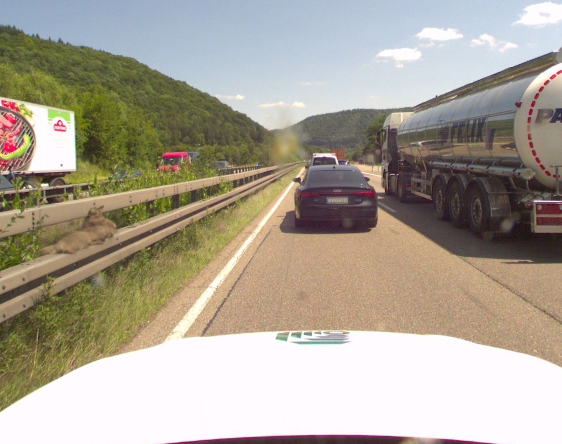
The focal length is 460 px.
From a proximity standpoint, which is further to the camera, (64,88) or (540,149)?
(64,88)

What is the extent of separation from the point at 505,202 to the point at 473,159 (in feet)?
7.60

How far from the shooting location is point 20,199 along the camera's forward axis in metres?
7.68

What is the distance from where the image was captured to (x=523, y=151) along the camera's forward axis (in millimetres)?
6989

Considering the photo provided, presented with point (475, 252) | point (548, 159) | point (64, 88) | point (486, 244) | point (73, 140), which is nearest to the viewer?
point (548, 159)

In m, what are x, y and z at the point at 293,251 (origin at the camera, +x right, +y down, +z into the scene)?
(0.24, 0.46, 7.74)

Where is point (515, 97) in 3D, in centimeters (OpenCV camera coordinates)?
(401, -207, 733)

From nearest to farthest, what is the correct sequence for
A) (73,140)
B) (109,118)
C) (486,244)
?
(486,244)
(73,140)
(109,118)

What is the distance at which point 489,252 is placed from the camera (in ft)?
23.9

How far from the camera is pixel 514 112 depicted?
701 cm

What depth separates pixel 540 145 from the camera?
6.64 m

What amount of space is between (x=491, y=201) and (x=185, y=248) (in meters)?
5.45

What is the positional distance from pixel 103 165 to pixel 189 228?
5207 centimetres

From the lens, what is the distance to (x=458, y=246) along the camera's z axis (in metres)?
7.81

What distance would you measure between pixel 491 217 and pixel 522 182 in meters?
0.82

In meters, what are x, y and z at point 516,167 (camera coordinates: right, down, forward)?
(4.37, -0.99, 8.10)

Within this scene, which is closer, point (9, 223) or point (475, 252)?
point (9, 223)

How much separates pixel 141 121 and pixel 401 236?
200 ft

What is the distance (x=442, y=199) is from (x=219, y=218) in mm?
5549

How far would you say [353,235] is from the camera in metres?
9.17

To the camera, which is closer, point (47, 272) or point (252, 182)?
point (47, 272)

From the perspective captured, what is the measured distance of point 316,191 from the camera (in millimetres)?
9379

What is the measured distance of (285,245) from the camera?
8326 millimetres
